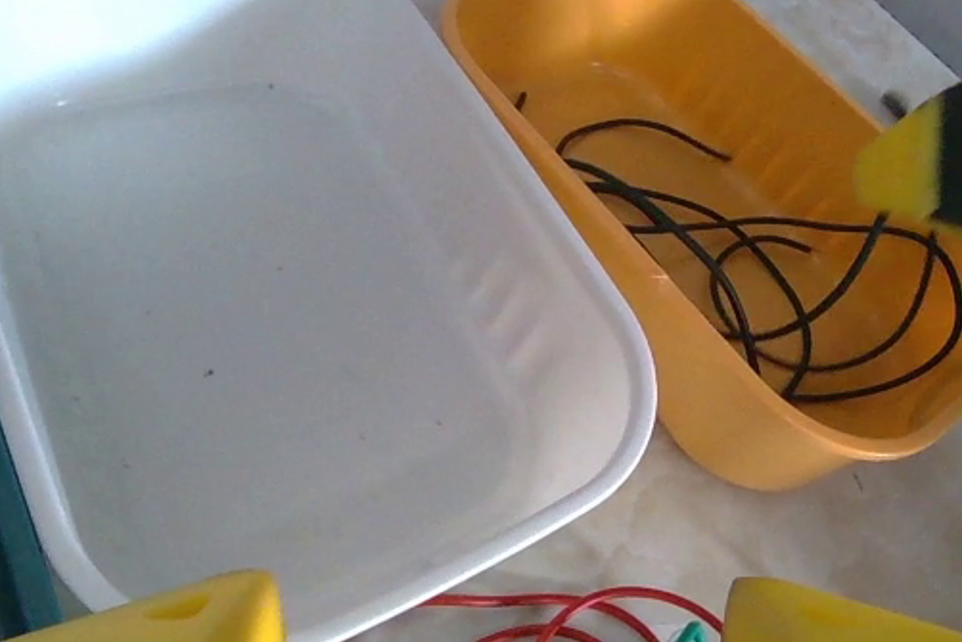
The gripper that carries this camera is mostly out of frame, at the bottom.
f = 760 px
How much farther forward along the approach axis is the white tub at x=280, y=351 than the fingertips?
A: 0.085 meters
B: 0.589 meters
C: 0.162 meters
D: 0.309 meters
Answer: C: 0.162 meters
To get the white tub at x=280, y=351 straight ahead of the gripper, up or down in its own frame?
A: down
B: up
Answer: A: down
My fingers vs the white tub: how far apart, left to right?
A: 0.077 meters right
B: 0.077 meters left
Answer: B: 0.077 meters left
